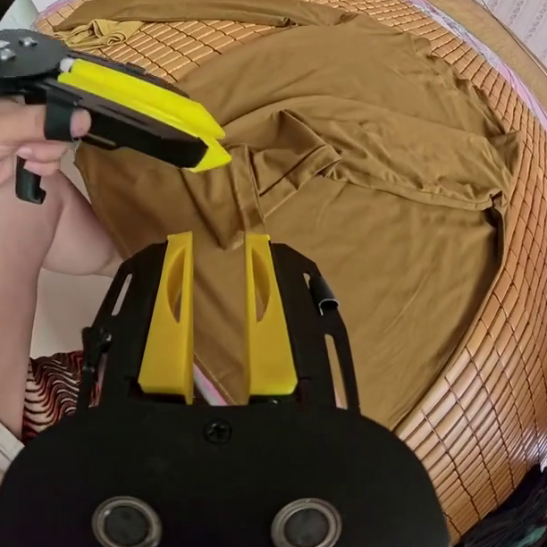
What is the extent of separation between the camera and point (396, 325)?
233 mm

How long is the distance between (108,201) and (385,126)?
35.6cm

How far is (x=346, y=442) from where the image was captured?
1.97 inches

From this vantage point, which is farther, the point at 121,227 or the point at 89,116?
the point at 121,227

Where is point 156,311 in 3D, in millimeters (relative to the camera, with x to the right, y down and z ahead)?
(-37, 13, 75)

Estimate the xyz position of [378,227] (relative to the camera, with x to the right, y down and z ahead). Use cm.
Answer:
(11.0, -4.4, 24.9)

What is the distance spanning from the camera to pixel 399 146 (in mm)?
275

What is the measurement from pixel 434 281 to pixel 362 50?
377 millimetres

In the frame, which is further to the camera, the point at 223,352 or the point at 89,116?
the point at 223,352

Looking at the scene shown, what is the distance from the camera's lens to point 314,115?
0.855ft

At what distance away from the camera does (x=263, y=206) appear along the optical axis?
23.8 centimetres

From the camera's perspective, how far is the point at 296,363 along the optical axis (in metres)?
0.07

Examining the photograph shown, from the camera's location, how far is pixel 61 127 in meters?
0.08

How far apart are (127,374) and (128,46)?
1.616 feet

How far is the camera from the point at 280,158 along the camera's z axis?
0.790 feet

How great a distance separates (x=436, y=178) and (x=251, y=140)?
0.24 m

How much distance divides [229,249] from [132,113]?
15.0 centimetres

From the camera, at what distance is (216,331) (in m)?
0.22

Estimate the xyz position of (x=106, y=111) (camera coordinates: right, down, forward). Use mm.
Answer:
(-77, -76, 84)

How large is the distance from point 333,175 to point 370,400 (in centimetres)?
22.6

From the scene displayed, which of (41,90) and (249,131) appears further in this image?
(249,131)
